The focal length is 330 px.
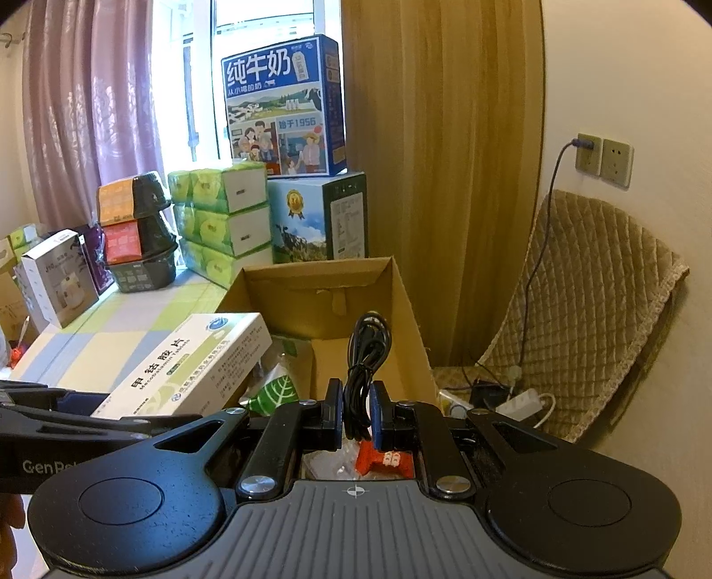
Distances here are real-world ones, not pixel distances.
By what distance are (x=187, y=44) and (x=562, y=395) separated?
2209 millimetres

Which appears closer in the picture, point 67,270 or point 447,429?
point 447,429

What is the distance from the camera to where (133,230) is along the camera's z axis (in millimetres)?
600

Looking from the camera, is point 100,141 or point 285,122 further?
point 100,141

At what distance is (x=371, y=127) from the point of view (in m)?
0.653

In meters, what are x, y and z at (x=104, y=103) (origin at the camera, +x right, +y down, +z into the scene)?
(-1.257, -1.039, 1.090)

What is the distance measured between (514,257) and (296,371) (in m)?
0.727

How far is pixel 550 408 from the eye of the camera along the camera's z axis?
1.998 ft

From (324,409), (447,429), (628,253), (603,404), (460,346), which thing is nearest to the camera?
(447,429)

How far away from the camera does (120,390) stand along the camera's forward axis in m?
0.171

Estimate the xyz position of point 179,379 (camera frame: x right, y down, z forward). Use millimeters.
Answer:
(-100, 41, 170)

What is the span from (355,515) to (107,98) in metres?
1.950

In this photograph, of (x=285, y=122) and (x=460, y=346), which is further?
(x=460, y=346)

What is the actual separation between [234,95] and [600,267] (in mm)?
790

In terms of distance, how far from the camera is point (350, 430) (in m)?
0.127

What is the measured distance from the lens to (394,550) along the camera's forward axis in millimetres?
41

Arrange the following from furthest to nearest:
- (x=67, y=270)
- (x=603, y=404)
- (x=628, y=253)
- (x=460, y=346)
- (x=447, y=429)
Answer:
(x=460, y=346)
(x=67, y=270)
(x=603, y=404)
(x=628, y=253)
(x=447, y=429)

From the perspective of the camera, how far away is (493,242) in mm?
833

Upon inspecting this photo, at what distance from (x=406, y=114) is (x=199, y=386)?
69.7cm

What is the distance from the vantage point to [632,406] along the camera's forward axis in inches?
18.71

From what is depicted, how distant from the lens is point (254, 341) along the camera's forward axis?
0.216 meters

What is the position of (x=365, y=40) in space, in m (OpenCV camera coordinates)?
(0.024, -0.570, 0.543)

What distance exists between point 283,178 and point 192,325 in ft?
1.552
